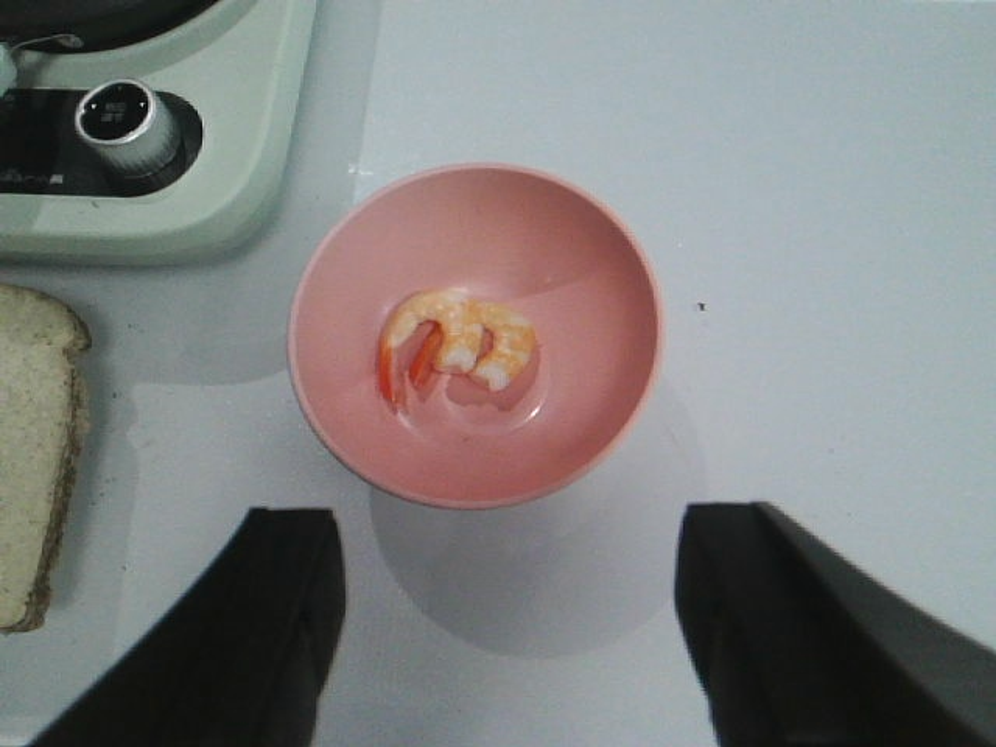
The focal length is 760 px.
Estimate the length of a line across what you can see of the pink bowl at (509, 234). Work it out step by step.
Real size ≈ 13.3 cm
Opposite edges: (290, 336), (662, 336)
Size in the image = 662 - 290 = 372 px
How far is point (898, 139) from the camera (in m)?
0.361
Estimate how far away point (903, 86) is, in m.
0.372
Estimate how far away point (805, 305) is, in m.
0.332
